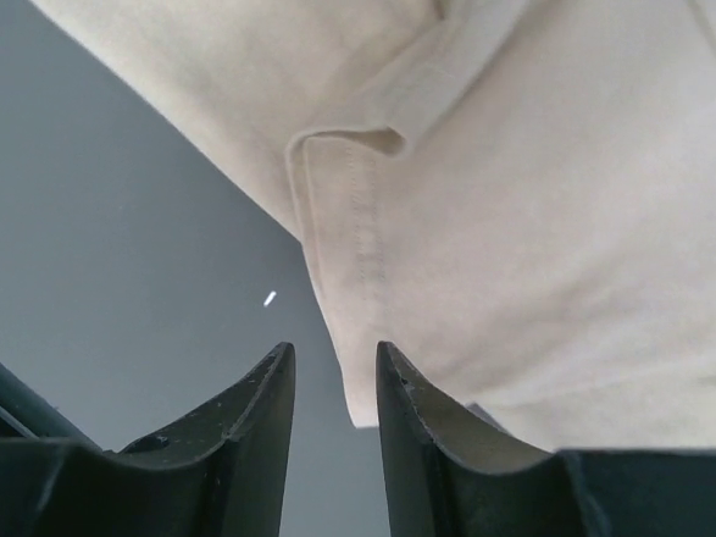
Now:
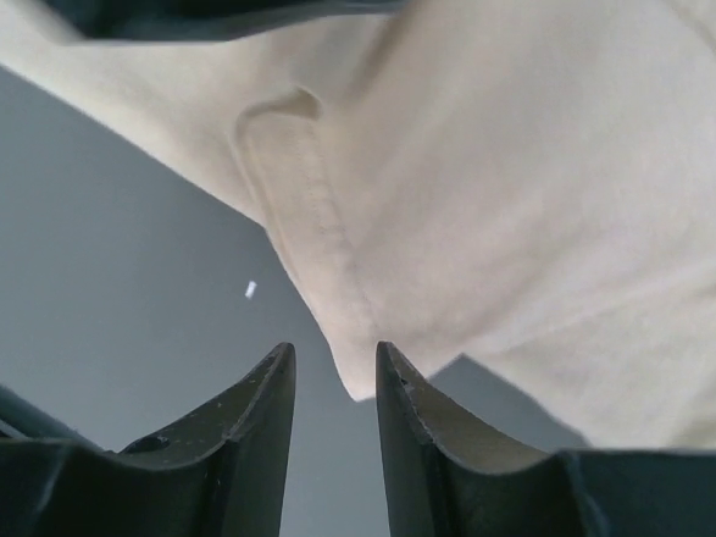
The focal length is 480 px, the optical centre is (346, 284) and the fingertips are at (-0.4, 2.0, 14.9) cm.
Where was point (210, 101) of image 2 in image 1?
[271, 107]
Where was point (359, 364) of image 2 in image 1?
[366, 390]
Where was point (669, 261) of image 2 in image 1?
[684, 347]
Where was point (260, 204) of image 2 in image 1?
[301, 218]
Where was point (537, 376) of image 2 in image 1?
[540, 433]
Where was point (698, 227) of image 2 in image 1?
out of view
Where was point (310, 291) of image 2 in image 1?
[334, 313]
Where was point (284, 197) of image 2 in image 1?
[329, 216]
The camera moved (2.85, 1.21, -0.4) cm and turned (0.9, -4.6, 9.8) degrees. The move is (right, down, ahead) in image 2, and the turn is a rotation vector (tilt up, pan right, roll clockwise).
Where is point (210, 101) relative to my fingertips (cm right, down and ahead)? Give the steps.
Match in image 1: (271, 107)
Lens distortion: small
Corrected for the turn = (271, 107) rotated by (-0.9, 4.6, -9.8) degrees = (282, 129)
Parallax in x = 282 − 210 = 72 px
Pixels from centre = 282 − 346 = -64 px
Depth = (focal length × move right − pixels from centre × move ahead) ÷ parallax = (480 × 2.85 − (-64) × (-0.4)) ÷ 72 = (1368 − 25.6) ÷ 72 = 1342.4 ÷ 72 = 18.6 cm
Right of the camera = (x − centre x) × depth ÷ focal length = (210 − 346) × 18.6 ÷ 480 = -5.3 cm
Down from the camera = (y − centre y) × depth ÷ focal length = (101 − 284) × 18.6 ÷ 480 = -7.1 cm
From the fingertips = (right, down, depth) − fingertips = (-5.3, -7.1, 18.6) − (-0.4, 2.0, 14.9) = (-4.9, -9.1, 3.7) cm
Is that point where the fingertips would close? no
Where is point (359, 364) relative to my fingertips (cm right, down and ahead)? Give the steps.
Match in image 1: (366, 390)
Lens distortion: small
Corrected for the turn = (366, 390) rotated by (-0.9, 4.6, -9.8) degrees = (423, 390)
Parallax in x = 423 − 359 = 64 px
Pixels from centre = 423 − 346 = 77 px
Depth = (focal length × move right − pixels from centre × move ahead) ÷ parallax = (480 × 2.85 − 77 × (-0.4)) ÷ 64 = (1368 − (-30.8)) ÷ 64 = 1398.8 ÷ 64 = 21.9 cm
Right of the camera = (x − centre x) × depth ÷ focal length = (359 − 346) × 21.9 ÷ 480 = 0.6 cm
Down from the camera = (y − centre y) × depth ÷ focal length = (364 − 284) × 21.9 ÷ 480 = 3.6 cm
From the fingertips = (right, down, depth) − fingertips = (0.6, 3.6, 21.9) − (-0.4, 2.0, 14.9) = (1.0, 1.6, 7.0) cm
Is that point where the fingertips would close? no
